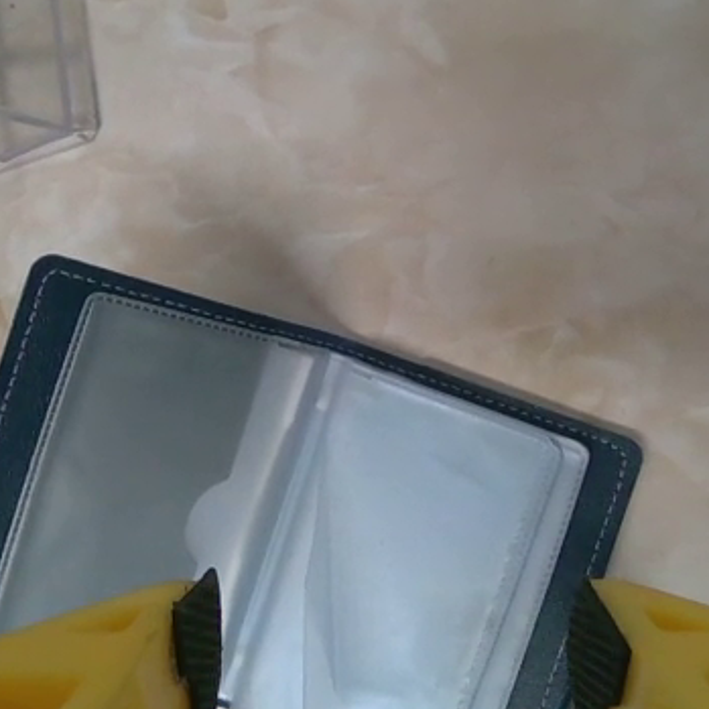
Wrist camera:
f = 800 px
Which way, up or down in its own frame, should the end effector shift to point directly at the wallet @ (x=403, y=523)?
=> down
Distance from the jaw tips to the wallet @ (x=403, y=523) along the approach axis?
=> 9 centimeters
